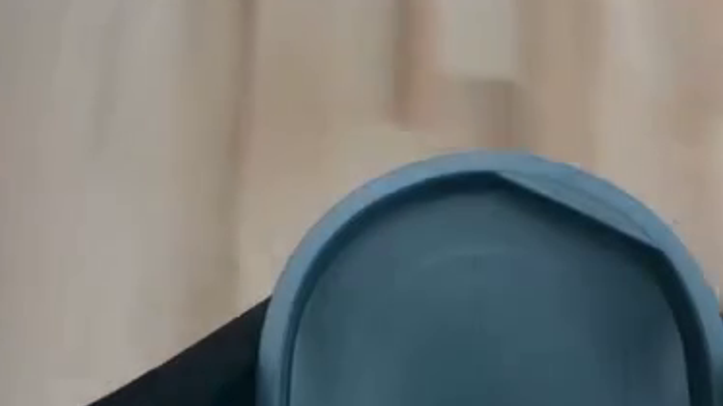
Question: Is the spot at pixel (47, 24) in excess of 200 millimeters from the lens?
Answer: yes

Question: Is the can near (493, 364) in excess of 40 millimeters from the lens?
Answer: yes

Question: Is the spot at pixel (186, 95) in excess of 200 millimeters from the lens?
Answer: yes

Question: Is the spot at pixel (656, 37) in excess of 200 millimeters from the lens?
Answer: yes

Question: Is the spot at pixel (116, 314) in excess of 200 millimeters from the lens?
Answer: yes

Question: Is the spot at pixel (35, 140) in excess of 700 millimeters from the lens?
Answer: no

